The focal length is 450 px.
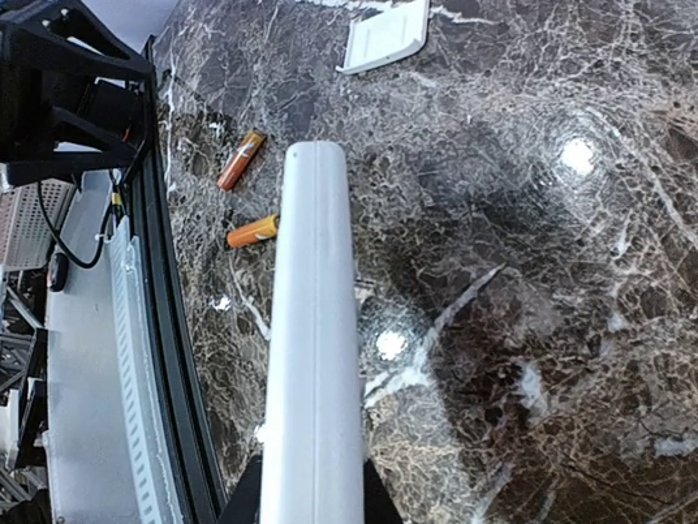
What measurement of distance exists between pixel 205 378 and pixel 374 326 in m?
0.13

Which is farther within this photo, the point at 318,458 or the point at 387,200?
the point at 387,200

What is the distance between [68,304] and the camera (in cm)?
56.2

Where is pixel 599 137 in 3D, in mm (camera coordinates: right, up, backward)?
(77, 37, -119)

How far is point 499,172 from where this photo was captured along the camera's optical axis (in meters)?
0.14

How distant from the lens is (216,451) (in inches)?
8.81

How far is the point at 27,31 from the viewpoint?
0.492 feet

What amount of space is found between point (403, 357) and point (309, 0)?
9.17 inches

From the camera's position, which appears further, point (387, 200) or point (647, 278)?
point (387, 200)

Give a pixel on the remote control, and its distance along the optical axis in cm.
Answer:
(313, 326), 8.0 cm

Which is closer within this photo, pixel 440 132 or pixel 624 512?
pixel 624 512

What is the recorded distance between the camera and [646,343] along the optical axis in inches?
3.92

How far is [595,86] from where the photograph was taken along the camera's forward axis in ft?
0.40

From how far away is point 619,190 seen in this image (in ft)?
0.37

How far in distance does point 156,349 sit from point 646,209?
30.7cm

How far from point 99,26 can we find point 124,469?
1.067 feet

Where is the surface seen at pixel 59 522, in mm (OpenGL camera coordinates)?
(-382, -359, -444)

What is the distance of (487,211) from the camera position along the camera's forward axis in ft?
0.47
